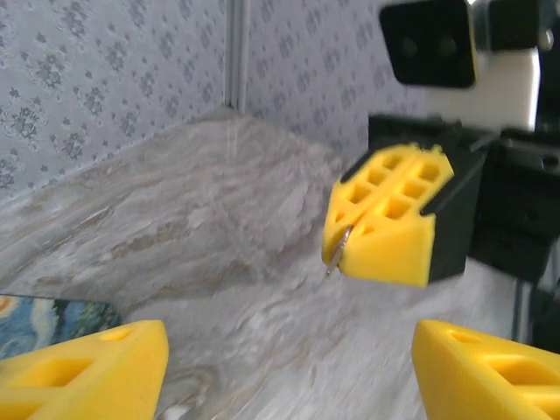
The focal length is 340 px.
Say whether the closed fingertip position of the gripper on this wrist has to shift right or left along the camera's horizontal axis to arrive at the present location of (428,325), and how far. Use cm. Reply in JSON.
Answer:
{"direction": "right", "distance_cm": 3.4}

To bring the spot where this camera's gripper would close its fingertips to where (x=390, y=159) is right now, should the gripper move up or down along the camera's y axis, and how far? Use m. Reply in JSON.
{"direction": "up", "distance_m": 0.059}

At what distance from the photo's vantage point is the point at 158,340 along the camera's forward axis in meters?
0.088

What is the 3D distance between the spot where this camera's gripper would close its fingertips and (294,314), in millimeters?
357

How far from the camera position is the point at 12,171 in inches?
20.87

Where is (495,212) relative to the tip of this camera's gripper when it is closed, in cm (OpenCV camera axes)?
(10.0, -3.4, 7.0)

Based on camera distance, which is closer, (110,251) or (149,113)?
(110,251)

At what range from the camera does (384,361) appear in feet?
1.321

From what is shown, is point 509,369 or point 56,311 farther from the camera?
point 56,311

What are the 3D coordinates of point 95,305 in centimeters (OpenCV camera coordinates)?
(-18.3, 9.2, 33.0)

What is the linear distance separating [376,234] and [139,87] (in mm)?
667

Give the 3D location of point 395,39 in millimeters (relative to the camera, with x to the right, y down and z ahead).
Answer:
(51, -77, 154)

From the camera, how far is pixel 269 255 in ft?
1.662

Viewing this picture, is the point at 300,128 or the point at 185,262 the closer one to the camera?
the point at 185,262

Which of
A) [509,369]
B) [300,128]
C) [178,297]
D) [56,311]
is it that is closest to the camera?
[509,369]

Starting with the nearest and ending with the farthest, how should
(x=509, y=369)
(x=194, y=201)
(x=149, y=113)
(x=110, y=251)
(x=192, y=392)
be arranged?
(x=509, y=369) < (x=192, y=392) < (x=110, y=251) < (x=194, y=201) < (x=149, y=113)

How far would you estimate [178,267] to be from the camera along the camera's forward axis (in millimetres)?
470

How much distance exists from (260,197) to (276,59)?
1.281 ft

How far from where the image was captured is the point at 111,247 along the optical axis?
483mm

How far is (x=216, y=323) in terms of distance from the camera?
41.4 centimetres

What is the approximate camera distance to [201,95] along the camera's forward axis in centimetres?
82.7

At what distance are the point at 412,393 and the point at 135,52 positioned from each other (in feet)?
2.273

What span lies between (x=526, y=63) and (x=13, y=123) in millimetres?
624

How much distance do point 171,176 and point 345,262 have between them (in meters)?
0.543

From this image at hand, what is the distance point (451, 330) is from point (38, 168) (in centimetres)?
66.3

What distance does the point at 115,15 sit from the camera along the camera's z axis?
0.569 meters

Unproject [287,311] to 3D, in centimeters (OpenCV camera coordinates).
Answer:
(0.4, 12.9, 44.0)
